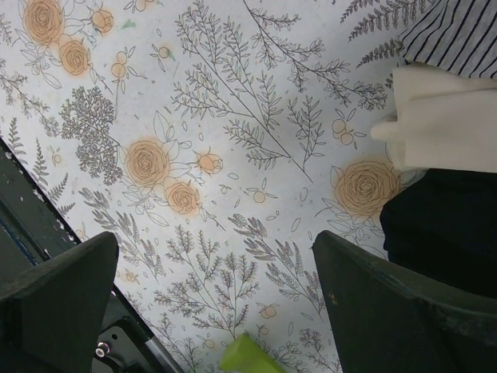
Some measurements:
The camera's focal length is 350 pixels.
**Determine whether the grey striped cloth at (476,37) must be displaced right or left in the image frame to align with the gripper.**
left

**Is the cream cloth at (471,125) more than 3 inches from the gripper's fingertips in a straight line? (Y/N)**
Y

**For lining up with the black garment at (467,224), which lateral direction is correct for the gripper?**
right

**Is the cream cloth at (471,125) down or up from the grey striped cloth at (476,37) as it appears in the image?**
down

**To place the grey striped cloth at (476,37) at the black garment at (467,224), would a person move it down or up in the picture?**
down

